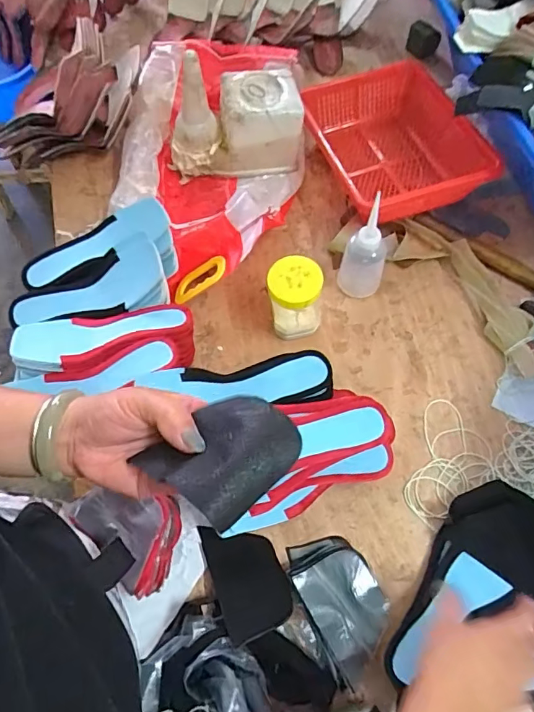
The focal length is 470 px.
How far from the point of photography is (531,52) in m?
0.655

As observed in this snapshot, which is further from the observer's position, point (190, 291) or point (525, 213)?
point (525, 213)

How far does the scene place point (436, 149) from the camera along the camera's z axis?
809 millimetres

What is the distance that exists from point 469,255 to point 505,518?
0.385m

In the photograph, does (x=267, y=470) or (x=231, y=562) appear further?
(x=231, y=562)

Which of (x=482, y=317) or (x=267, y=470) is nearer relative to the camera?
(x=267, y=470)

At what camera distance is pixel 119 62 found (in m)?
0.876

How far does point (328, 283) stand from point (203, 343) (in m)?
0.216

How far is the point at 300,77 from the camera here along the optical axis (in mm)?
821

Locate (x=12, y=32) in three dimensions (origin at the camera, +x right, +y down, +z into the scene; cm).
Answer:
(-73.4, -93.2, 135.2)

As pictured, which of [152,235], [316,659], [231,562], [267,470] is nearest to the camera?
[267,470]

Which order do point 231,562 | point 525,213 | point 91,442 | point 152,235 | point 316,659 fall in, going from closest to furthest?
point 91,442
point 316,659
point 231,562
point 152,235
point 525,213

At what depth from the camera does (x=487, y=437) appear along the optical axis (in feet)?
2.060

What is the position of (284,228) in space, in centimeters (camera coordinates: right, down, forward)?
(2.8, -21.3, 78.1)

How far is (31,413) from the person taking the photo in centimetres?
34.2

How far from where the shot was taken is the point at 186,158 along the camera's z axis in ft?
2.595

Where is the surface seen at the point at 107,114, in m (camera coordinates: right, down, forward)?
(-0.300, -0.453, 0.882)

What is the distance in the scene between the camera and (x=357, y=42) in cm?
96.5

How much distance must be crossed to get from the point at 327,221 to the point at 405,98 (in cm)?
29.5

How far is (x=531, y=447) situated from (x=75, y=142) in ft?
2.861

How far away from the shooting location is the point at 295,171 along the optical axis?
0.829 m

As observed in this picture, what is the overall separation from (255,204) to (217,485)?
1.621 feet

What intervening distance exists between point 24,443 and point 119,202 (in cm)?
52.5
